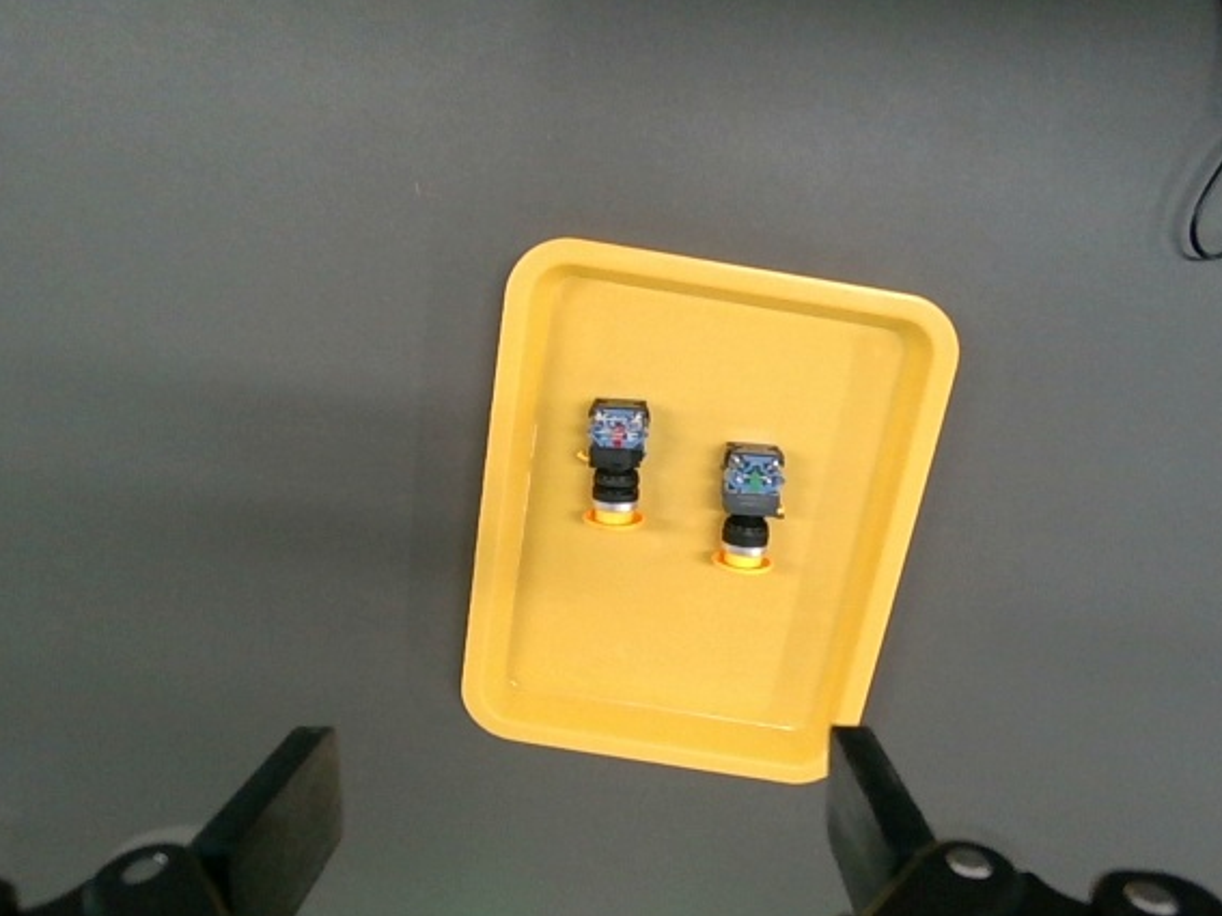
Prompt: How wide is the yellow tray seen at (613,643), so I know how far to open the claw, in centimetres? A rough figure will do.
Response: 26 centimetres

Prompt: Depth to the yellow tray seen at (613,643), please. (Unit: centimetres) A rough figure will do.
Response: 57 centimetres or so.

